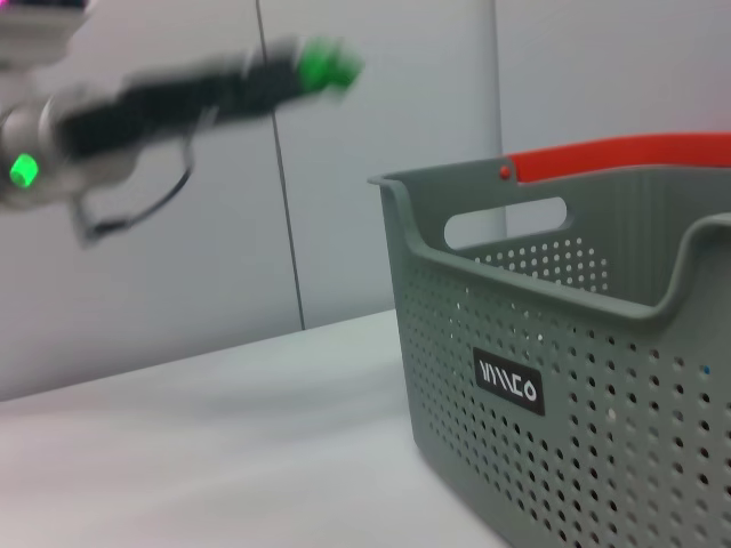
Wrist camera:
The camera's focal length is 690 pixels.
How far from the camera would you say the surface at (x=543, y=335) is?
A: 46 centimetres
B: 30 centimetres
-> B
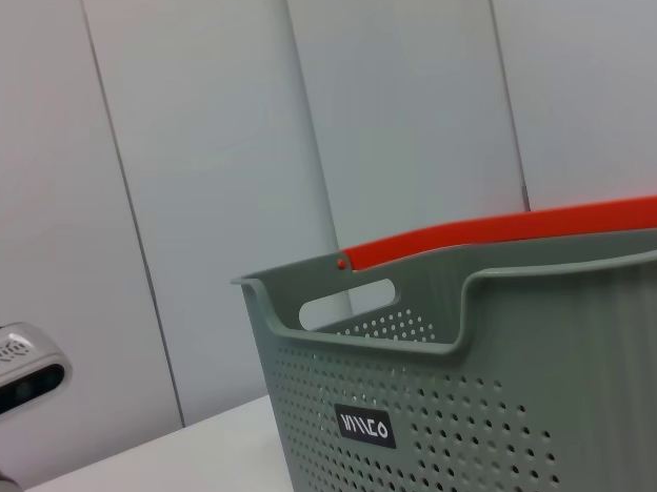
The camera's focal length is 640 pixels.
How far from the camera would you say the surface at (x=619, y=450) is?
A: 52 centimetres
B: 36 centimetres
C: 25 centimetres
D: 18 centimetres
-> C
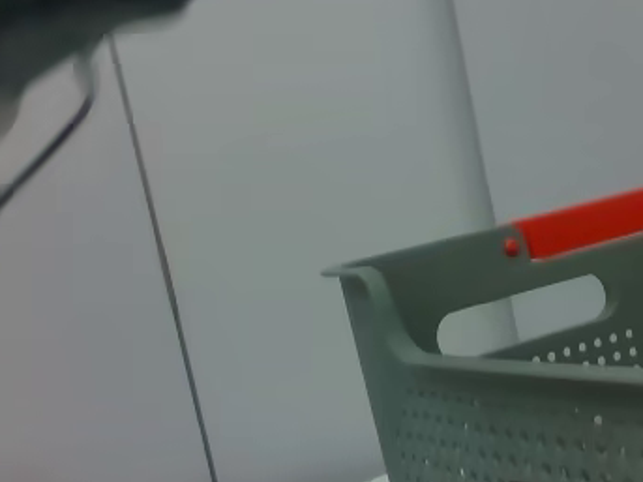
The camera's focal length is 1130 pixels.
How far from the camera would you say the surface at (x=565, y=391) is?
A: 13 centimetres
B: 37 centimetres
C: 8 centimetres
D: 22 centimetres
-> B
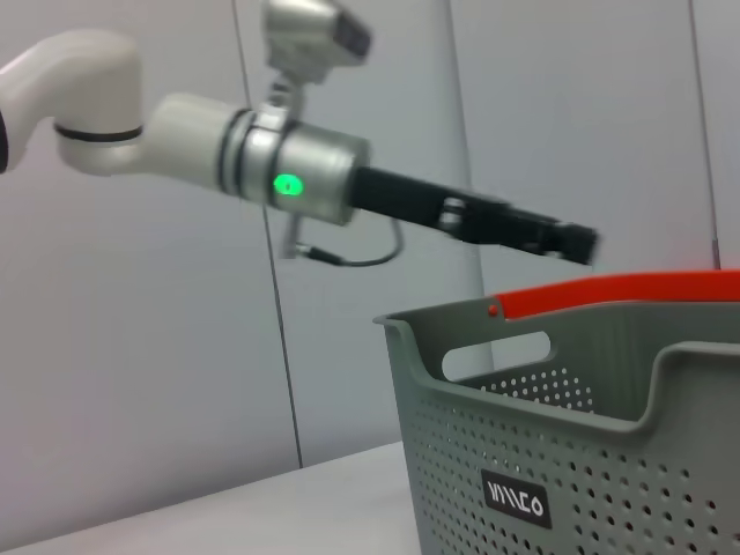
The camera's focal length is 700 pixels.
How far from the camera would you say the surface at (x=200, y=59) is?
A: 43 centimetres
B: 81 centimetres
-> B
